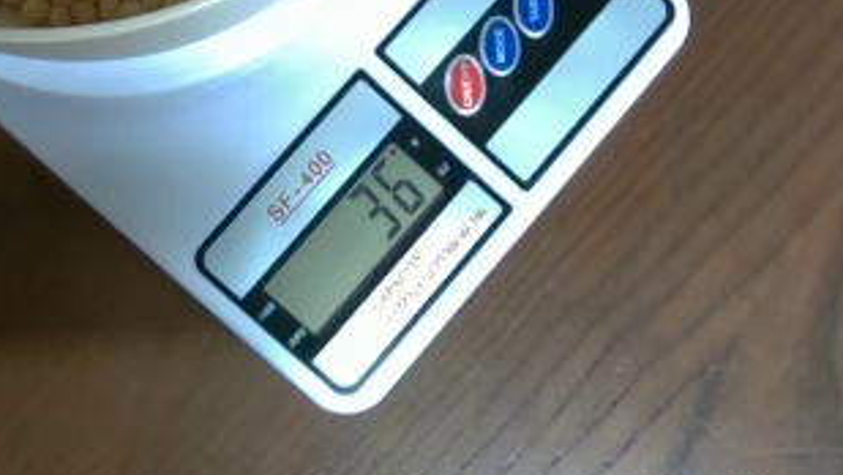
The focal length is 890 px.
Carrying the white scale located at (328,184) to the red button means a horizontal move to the right in the frame.
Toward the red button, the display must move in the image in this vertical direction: up.
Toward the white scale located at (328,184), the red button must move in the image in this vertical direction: down.
